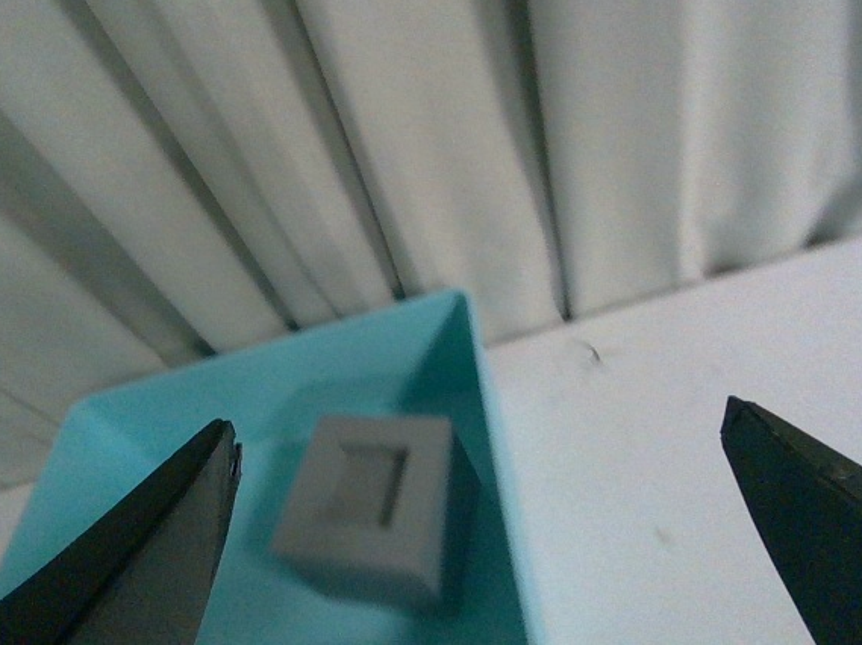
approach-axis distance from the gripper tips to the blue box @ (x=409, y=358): 26.7 centimetres.
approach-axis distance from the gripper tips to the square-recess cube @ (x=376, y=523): 13.8 centimetres.
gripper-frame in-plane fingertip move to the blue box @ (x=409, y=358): 0.6 centimetres left, 18.5 centimetres down.
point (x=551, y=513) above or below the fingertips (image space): Below.
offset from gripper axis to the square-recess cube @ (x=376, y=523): 2.4 centimetres left, 19.8 centimetres down.
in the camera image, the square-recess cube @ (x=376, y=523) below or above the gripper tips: Below.
